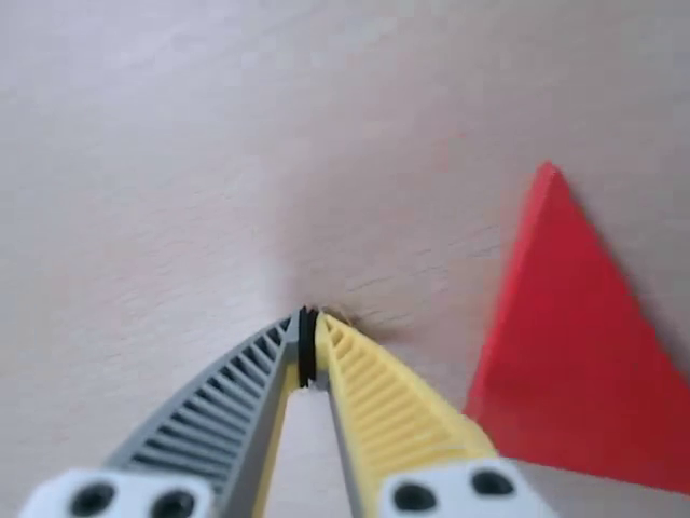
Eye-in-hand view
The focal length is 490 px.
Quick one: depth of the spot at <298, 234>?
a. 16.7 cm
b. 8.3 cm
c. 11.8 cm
c
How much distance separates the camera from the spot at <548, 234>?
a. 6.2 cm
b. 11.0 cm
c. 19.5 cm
b
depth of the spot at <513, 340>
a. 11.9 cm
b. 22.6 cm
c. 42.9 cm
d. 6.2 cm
a
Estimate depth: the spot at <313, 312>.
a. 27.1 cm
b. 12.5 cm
b
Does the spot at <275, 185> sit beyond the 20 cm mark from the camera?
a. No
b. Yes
a
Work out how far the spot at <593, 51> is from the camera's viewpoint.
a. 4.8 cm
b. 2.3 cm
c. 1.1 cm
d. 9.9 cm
d
